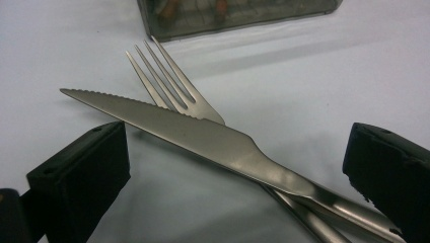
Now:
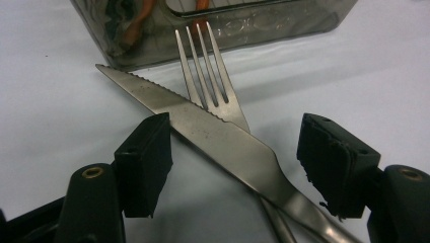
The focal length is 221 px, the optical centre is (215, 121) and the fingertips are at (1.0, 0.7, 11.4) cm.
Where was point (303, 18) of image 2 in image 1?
[306, 1]
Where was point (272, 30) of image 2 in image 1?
[280, 10]
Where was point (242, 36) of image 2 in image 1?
[256, 15]
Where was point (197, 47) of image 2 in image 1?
[219, 22]
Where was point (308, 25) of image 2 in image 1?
[311, 7]
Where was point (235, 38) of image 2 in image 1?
[250, 16]
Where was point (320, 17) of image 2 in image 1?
[321, 0]
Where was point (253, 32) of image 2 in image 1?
[264, 11]
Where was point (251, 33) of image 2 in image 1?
[262, 12]
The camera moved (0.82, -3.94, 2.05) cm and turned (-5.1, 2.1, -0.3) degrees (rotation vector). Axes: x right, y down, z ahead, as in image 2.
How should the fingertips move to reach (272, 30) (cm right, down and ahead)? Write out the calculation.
Same point in image 1: (280, 10)
Lens distortion: small
Without the rotation = (280, 10) rotated by (5.1, -2.1, 0.3) degrees = (275, -14)
Parallax in y = -14 - 30 = -44 px
Pixels from centre = -14 - 121 = -135 px
Depth = (focal length * move down - pixels from centre * move ahead) / parallax = (221 * (-3.94) - (-135) * 2.05) / (-44) = (-870.74 - (-276.75)) / (-44) = -593.99 / (-44) = 13.5 cm
Right of the camera = (x - centre x) * depth / focal length = (272 - 215) * 13.5 / 221 = 3.5 cm
Down from the camera = (y - centre y) * depth / focal length = (30 - 121) * 13.5 / 221 = -5.6 cm
From the fingertips = (right, down, depth) - fingertips = (3.5, -5.6, 13.5) - (1.0, 0.7, 11.4) = (2.5, -6.3, 2.1) cm
Between the fingers? no
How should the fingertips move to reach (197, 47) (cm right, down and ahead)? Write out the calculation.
Same point in image 1: (219, 22)
Lens distortion: small
Without the rotation = (219, 22) rotated by (5.1, -2.1, 0.3) degrees = (211, -3)
Parallax in y = -3 - 47 = -50 px
Pixels from centre = -3 - 121 = -124 px
Depth = (focal length * move down - pixels from centre * move ahead) / parallax = (221 * (-3.94) - (-124) * 2.05) / (-50) = (-870.74 - (-254.2)) / (-50) = -616.54 / (-50) = 12.3 cm
Right of the camera = (x - centre x) * depth / focal length = (197 - 215) * 12.3 / 221 = -1.0 cm
Down from the camera = (y - centre y) * depth / focal length = (47 - 121) * 12.3 / 221 = -4.1 cm
From the fingertips = (right, down, depth) - fingertips = (-1.0, -4.1, 12.3) - (1.0, 0.7, 11.4) = (-2.0, -4.8, 0.9) cm
Between the fingers? no
